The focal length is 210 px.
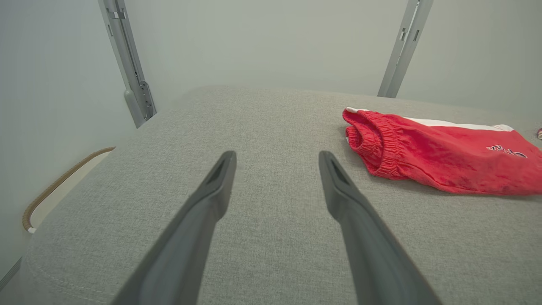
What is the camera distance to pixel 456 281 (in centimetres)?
17.9

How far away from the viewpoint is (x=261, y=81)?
32.10 inches

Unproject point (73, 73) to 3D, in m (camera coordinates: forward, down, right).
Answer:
(0.526, -0.197, -0.533)

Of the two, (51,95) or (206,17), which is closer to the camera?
(51,95)

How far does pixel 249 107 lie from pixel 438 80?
755 millimetres

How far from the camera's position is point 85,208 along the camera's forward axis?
0.224 meters

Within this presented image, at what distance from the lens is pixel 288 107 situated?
408mm

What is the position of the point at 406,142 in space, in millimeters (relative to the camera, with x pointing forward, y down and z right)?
(251, -5, 167)

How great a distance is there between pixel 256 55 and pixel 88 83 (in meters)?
0.538

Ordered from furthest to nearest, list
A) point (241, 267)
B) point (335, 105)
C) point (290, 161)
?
point (335, 105), point (290, 161), point (241, 267)

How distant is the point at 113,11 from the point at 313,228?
0.889m

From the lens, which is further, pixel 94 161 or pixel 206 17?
pixel 206 17

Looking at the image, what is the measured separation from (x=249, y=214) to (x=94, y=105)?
26.46 inches

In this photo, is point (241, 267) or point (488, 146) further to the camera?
point (488, 146)

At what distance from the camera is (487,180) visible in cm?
23.3

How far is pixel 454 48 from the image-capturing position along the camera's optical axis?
2.192ft

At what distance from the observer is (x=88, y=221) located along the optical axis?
21.1cm

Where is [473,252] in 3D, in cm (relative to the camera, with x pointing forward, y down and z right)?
(19.5, 10.7, 20.4)

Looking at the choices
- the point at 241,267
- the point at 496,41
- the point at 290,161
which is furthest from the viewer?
the point at 496,41

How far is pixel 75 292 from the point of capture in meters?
0.174

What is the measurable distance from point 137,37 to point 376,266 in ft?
3.271

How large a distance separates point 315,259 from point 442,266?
0.123m

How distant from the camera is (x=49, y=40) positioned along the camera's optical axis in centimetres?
45.1
